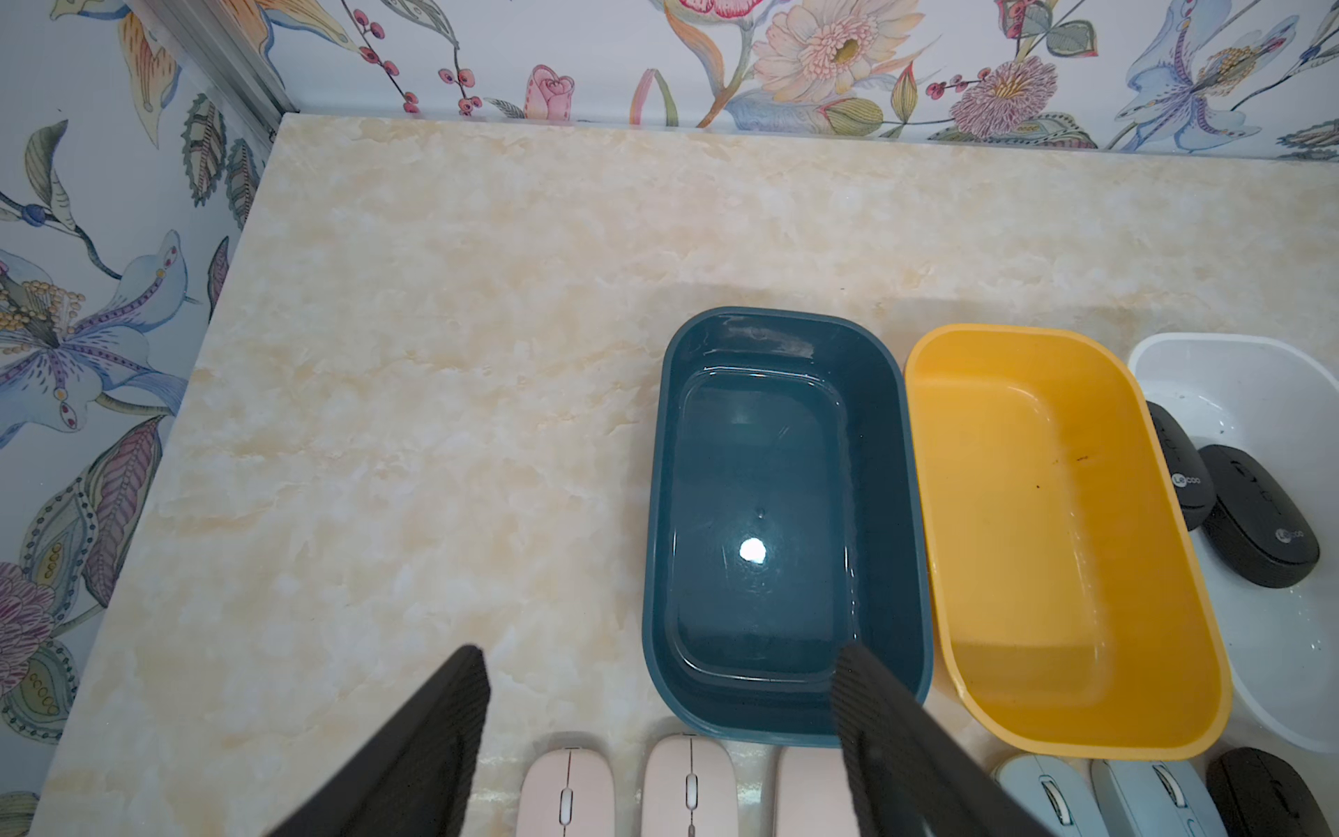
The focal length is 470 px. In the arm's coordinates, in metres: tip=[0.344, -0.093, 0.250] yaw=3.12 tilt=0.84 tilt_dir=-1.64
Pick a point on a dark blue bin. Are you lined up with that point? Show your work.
Dark blue bin: at (783, 538)
Going straight down, the gripper lands at: (646, 630)
Error right in the picture ≈ 0.100 m
Error up in the picture ≈ 0.054 m
Picture right, in the arm's axes = (cos(yaw), sin(yaw)) = (cos(3.12), sin(3.12)) = (-1.000, 0.022)
Picture up, in the arm's axes = (-sin(yaw), cos(yaw)) = (-0.022, -1.000)
Move = error right · picture right + error up · picture up = 0.100 · (-1.000, 0.022) + 0.054 · (-0.022, -1.000) = (-0.101, -0.052) m
Target = tip + move = (0.344, -0.093) + (-0.101, -0.052) = (0.243, -0.145) m
Length of the move = √((-0.101)² + (-0.052)²) = 0.114 m
Lined up (within 0.02 m)? 0.114 ≥ 0.02, so no
